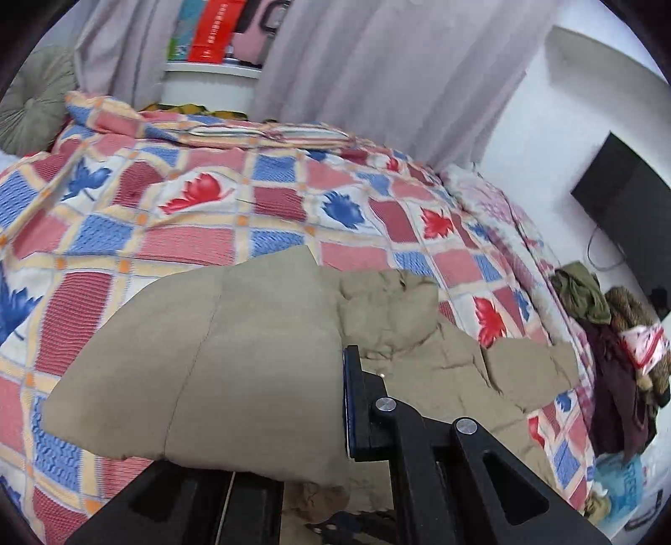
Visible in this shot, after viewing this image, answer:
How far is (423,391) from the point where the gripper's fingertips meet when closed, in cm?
25.8

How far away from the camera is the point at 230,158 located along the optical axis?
495 mm

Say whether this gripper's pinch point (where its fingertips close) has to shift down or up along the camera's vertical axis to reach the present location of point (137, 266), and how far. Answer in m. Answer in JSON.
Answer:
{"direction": "up", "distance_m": 0.064}

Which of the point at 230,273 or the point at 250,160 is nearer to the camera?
the point at 230,273

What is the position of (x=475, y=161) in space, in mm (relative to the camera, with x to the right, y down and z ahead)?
(685, -622, 1043)

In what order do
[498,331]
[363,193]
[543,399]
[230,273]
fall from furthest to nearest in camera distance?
[363,193]
[498,331]
[543,399]
[230,273]

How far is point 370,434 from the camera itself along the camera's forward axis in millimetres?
64

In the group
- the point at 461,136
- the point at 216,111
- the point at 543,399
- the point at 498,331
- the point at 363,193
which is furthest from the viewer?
the point at 461,136

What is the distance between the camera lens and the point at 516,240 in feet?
2.55

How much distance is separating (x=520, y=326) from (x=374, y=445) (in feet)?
2.10

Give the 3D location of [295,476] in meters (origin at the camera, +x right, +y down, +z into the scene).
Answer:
(-0.011, 0.048, 0.052)

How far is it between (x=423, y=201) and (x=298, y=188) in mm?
397

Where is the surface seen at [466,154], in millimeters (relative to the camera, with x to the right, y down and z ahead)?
(618, -636, 1014)

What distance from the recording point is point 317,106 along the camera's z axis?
71.0 centimetres

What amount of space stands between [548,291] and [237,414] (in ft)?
2.98

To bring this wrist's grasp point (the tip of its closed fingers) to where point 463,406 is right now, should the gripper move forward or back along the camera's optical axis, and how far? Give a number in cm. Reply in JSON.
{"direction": "forward", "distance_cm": 19.8}

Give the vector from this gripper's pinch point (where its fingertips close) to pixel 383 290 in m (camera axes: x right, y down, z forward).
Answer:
(0.072, -0.029, 0.269)

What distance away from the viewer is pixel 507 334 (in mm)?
494

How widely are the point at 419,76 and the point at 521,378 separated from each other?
987 mm

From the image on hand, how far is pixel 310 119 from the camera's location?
2.435 feet

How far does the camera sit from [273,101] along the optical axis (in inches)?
26.12

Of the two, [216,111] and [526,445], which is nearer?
[526,445]

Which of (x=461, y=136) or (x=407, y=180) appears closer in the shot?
(x=407, y=180)

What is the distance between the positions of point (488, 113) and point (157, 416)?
132.8cm

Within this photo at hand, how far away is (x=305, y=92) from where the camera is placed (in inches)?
25.53

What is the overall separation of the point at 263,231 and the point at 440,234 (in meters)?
0.46

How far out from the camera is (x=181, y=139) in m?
0.45
